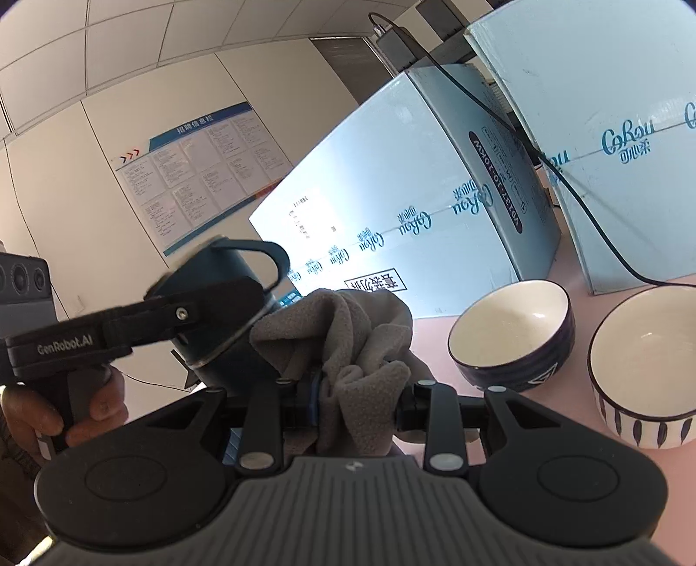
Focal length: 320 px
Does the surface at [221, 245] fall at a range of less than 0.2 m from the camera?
Yes
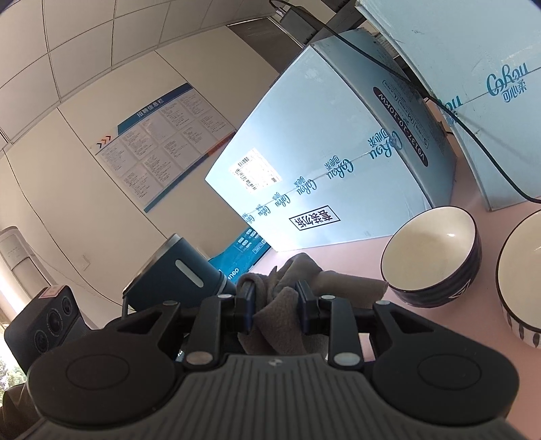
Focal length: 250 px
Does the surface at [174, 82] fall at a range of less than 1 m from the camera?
No
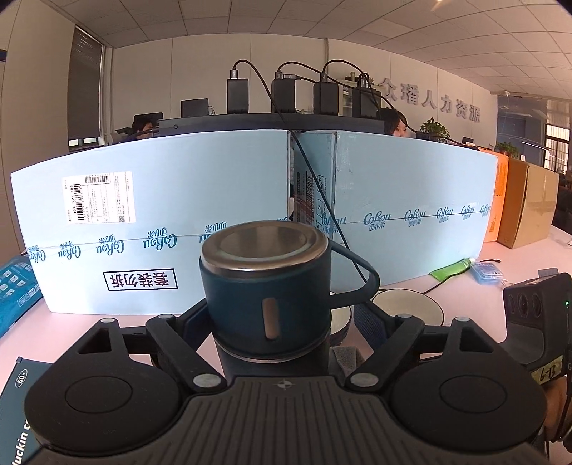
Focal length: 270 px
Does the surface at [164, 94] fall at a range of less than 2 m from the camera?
No
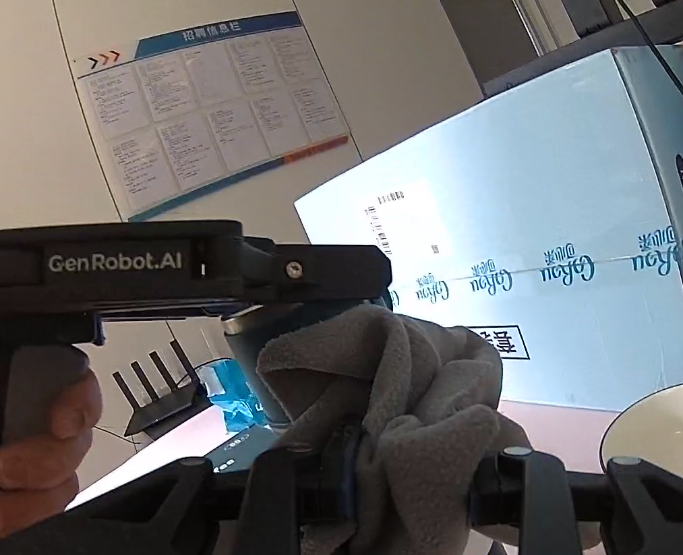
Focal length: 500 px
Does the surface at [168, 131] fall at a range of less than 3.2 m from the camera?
Yes
